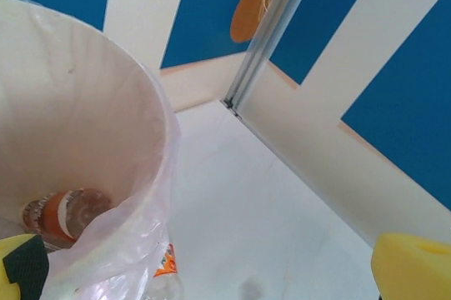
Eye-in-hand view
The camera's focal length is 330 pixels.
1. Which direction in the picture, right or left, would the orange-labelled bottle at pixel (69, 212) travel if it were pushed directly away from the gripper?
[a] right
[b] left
[b] left
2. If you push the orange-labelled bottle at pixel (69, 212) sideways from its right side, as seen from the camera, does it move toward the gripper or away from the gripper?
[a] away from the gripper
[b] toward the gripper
[a] away from the gripper
